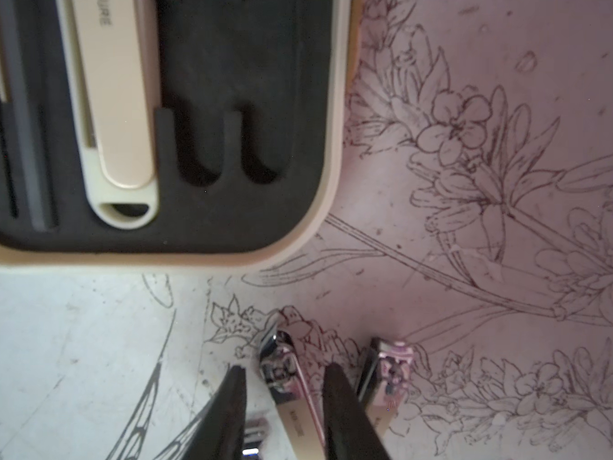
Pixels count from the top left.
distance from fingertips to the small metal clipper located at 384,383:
3.4 cm
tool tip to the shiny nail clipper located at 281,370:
0.6 cm
